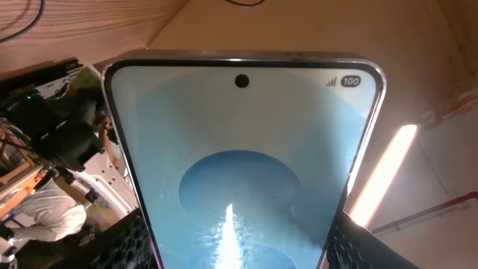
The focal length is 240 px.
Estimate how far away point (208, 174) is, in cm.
7.6
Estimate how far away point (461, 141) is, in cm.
217.4
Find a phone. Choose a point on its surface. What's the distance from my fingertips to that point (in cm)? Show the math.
Where the fingertips would meet: pixel (236, 221), depth ~ 9.5 cm
Phone: pixel (243, 124), depth ~ 6.7 cm
Ahead = object depth - fingertip depth = 6.7 - 9.5 = -2.8 cm
Right of the fingertips ~ 0.2 cm
Down from the fingertips ~ -3.7 cm
Straight-line distance = sqrt(ahead**2 + right**2 + down**2) = sqrt((-2.8)**2 + 0.2**2 + (-3.7)**2) = 4.6 cm
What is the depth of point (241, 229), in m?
0.09
